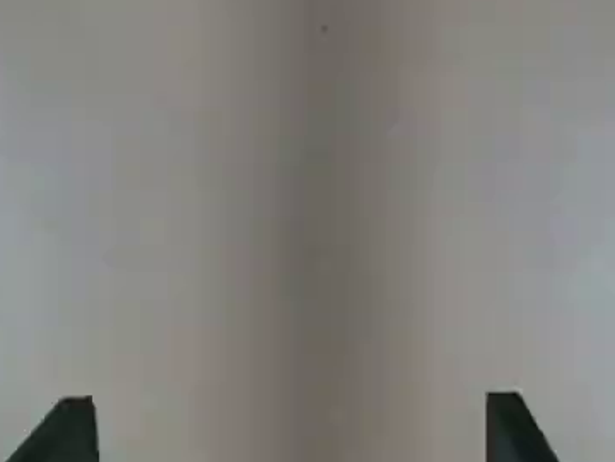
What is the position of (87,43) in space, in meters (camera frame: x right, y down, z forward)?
(-0.196, -0.167, 0.583)

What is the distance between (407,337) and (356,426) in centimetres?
10.2

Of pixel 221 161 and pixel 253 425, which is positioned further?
pixel 253 425

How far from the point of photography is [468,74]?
567 millimetres

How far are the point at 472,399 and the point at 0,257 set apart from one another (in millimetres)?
464

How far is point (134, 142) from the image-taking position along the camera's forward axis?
0.60 m

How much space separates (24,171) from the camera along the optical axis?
0.61m

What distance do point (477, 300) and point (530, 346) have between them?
68 mm

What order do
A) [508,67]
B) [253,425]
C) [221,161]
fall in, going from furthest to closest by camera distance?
[253,425]
[221,161]
[508,67]

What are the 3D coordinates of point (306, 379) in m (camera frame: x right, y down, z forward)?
(0.000, 0.139, 0.644)

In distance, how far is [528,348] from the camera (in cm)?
62.3

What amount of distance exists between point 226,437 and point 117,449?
10.9 cm

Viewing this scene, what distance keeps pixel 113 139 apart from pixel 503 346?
1.336 feet

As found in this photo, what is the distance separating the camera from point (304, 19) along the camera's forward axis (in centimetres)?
56.5

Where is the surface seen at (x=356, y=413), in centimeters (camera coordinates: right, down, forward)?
(4.7, 17.2, 64.9)

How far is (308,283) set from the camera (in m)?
0.62

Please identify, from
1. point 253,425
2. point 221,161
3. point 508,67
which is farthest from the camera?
point 253,425

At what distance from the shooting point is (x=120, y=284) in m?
0.64

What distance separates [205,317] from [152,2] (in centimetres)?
29.2

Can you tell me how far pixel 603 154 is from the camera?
577mm

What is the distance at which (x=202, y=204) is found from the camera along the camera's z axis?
0.61 meters

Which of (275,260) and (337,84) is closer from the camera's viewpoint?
(337,84)

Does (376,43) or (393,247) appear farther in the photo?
(393,247)
